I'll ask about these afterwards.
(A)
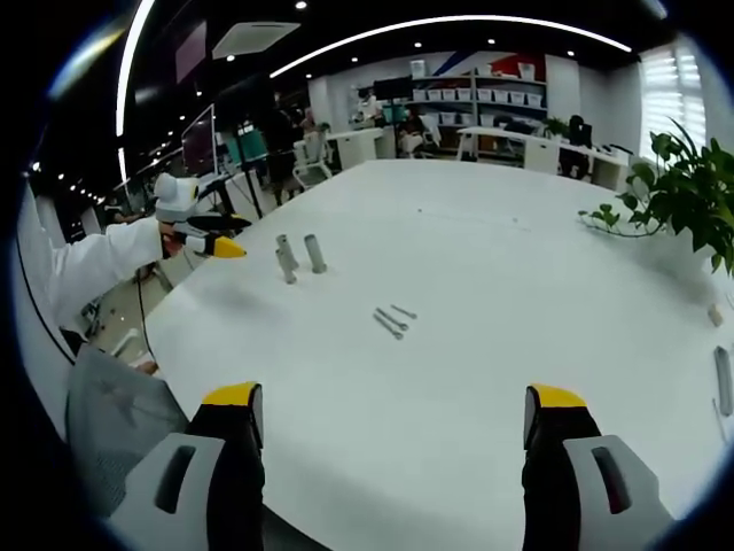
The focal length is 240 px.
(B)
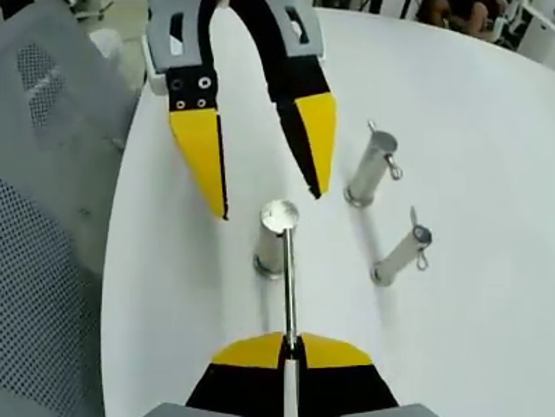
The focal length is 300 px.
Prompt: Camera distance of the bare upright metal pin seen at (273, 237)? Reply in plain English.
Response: The depth of the bare upright metal pin seen at (273, 237) is 14.9 cm.

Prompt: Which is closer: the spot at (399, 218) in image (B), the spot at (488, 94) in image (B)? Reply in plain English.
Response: Between the spot at (399, 218) in image (B) and the spot at (488, 94) in image (B), the one that comes first in depth is the spot at (399, 218) in image (B).

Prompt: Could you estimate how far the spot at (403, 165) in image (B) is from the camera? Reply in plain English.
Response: Seen from the camera, the spot at (403, 165) in image (B) lies at a depth of 25.8 cm.

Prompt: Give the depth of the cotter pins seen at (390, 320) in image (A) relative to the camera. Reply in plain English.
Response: The range from the camera to the cotter pins seen at (390, 320) in image (A) is 30.0 cm.

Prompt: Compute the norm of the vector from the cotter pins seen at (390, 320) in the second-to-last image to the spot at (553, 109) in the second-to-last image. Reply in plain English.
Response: The distance of the cotter pins seen at (390, 320) in the second-to-last image from the spot at (553, 109) in the second-to-last image is about 523.6 cm.

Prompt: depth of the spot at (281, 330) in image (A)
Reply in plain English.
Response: The distance from the camera to the spot at (281, 330) in image (A) is 31.1 cm.

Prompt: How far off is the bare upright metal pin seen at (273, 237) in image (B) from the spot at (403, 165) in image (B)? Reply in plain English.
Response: The bare upright metal pin seen at (273, 237) in image (B) lies at a distance from the spot at (403, 165) in image (B) of about 17.0 cm.

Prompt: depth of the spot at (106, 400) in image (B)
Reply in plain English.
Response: The camera's distance to the spot at (106, 400) in image (B) comes out to 13.9 cm.

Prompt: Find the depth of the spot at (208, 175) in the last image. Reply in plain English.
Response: Seen from the camera, the spot at (208, 175) in the last image lies at a depth of 11.8 cm.

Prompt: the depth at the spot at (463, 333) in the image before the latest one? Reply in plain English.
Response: Along the camera's viewing axis, the spot at (463, 333) in the image before the latest one is 26.9 cm out.

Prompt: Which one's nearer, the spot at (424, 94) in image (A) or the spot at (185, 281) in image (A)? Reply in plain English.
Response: Weighing the spot at (424, 94) in image (A) against the spot at (185, 281) in image (A) for camera distance, the nearer is the spot at (185, 281) in image (A).

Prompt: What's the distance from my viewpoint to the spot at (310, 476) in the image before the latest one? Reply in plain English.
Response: Relative to the camera, the spot at (310, 476) in the image before the latest one sits at a depth of 16.1 cm.

